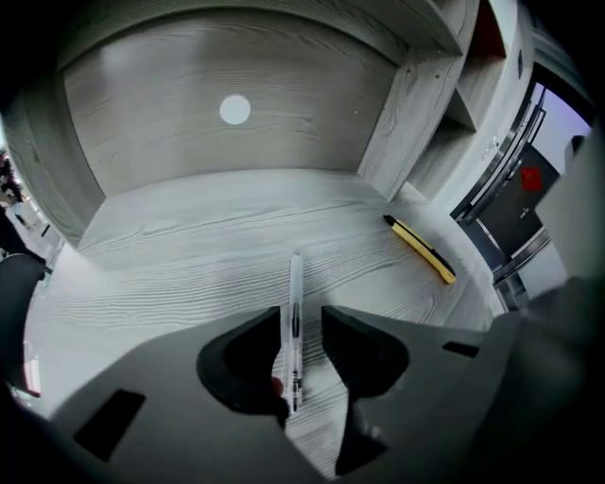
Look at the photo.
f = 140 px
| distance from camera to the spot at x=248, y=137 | 216 mm. |
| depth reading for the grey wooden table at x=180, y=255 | 137 mm. |
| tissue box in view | False. |
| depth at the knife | 193 mm. |
